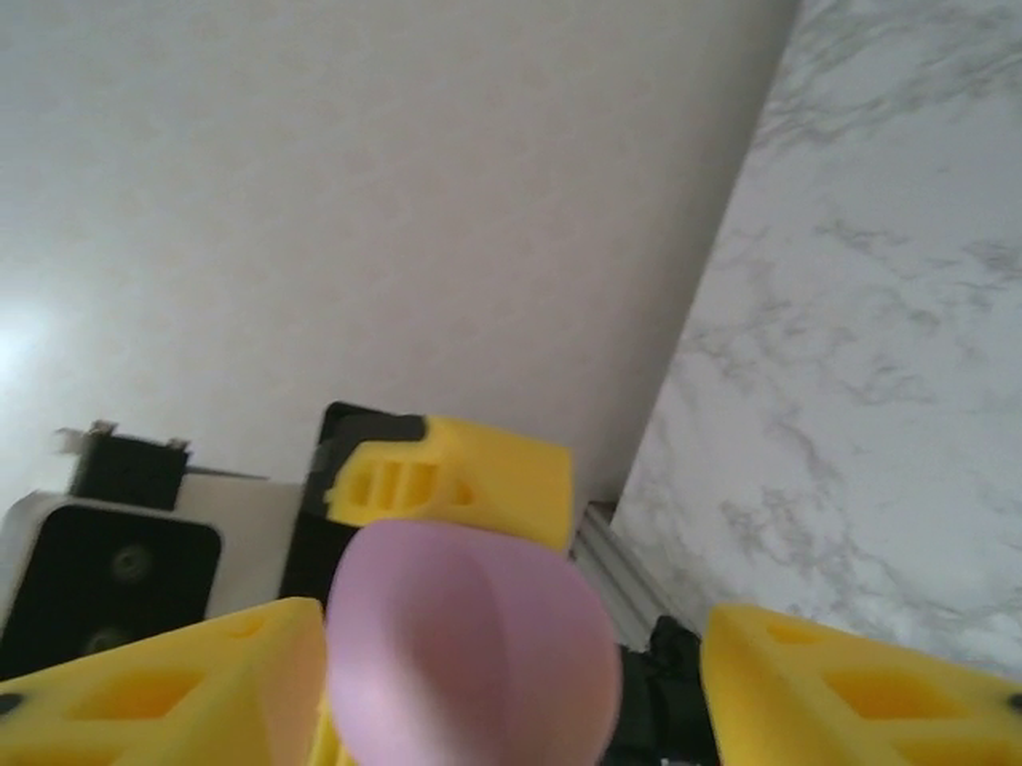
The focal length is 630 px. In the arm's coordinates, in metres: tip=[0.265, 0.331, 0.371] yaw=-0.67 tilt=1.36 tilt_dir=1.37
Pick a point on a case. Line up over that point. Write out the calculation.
Case: at (471, 664)
Going straight down, the gripper lands at: (513, 627)
Gap right in the picture ≈ 0.004 m
Gap up in the picture ≈ -0.006 m
Picture right, in the arm's axes = (cos(yaw), sin(yaw)) = (cos(-0.67), sin(-0.67)) = (0.784, -0.621)
Picture up, in the arm's axes = (-sin(yaw), cos(yaw)) = (0.621, 0.784)
Move = gap right · picture right + gap up · picture up = 0.004 · (0.784, -0.621) + (-0.006) · (0.621, 0.784) = (-0.001, -0.007) m
New position = tip + move = (0.265, 0.331) + (-0.001, -0.007) = (0.264, 0.324) m
Length of the move = √((-0.001)² + (-0.007)²) = 0.007 m
Already lined up (within 0.02 m)? 0.007 < 0.02, so yes
